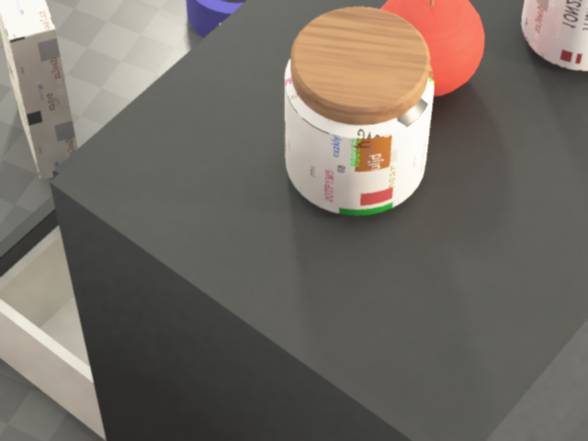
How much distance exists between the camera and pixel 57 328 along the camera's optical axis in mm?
1304

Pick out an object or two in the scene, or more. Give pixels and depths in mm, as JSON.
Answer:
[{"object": "box", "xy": [38, 82], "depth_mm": 1301}]

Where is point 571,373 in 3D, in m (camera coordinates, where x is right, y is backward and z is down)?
(0.164, -0.919, 0.090)

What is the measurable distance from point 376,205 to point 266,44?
0.495 ft

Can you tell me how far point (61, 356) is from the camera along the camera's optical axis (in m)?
1.183

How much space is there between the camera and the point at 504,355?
855 mm

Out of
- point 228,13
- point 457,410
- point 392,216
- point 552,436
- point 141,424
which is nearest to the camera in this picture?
point 457,410

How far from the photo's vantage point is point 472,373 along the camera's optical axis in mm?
848

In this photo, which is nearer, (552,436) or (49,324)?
(552,436)

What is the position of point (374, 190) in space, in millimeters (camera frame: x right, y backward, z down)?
(46, -884, -17)

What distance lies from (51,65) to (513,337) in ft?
1.873

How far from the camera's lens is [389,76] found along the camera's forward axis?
84.2cm

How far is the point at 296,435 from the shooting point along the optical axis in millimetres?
929

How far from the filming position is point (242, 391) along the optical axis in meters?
0.941

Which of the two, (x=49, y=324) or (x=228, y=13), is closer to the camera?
(x=49, y=324)

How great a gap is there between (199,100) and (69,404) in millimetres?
384

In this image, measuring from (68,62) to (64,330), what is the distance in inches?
12.03

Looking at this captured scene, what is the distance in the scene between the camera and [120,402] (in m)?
1.111
